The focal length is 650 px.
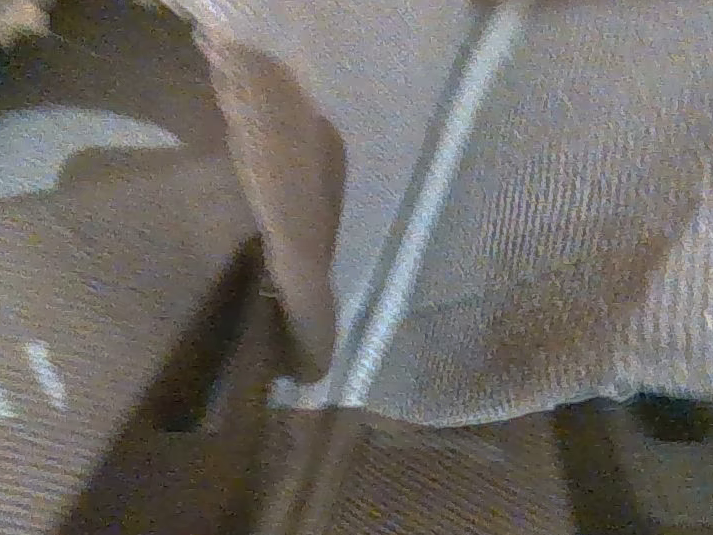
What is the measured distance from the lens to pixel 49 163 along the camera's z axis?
5.25 inches

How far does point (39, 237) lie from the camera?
5.12 inches

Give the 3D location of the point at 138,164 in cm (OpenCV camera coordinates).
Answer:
(-4.4, -2.1, 13.3)

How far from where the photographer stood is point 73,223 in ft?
0.431

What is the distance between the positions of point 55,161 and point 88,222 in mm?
15

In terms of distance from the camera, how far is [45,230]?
5.14 inches

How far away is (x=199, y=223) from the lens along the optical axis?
0.130m

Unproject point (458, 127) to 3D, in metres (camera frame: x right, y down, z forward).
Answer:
(0.023, -0.031, 0.144)

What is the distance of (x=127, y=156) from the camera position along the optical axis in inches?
5.25

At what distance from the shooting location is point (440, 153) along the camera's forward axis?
0.142m

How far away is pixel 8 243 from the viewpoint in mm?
130

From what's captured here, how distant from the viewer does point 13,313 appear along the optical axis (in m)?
0.124

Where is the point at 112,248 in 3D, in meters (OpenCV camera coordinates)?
(-0.048, -0.004, 0.129)
